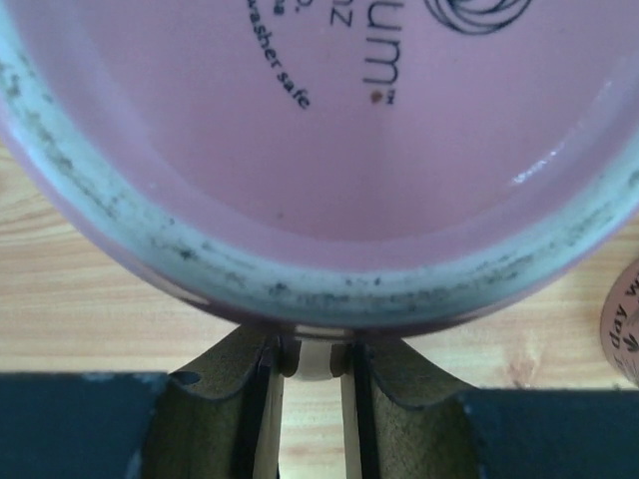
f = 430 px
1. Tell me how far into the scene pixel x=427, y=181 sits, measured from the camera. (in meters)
0.062m
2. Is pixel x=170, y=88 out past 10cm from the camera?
No
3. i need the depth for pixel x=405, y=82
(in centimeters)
6.2cm
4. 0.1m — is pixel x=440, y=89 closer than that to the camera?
Yes
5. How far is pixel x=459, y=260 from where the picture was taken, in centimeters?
6.1cm
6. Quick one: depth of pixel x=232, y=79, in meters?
0.062m
